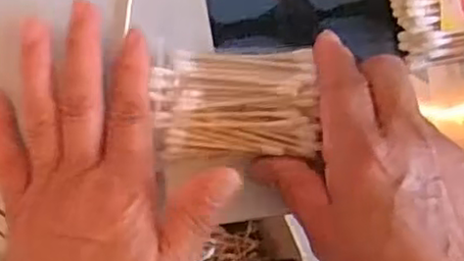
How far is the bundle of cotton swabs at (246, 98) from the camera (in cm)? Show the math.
Edges: (152, 107), (318, 103)
True size: about 8.0 cm
Size in pixels = sqrt((318 - 152)^2 + (107 - 103)^2) = 166 px
Focal length: about 680 px
Depth = focal length * true size / size in pixels = 680 * 8.0 / 166 = 32.8 cm
